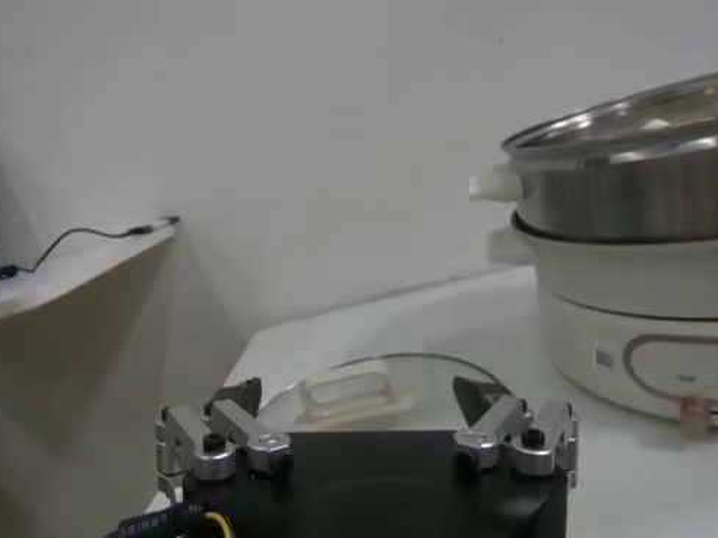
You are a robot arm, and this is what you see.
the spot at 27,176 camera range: 779 mm
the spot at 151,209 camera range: 781 mm
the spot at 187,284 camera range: 815 mm
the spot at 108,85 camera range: 729 mm
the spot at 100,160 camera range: 763 mm
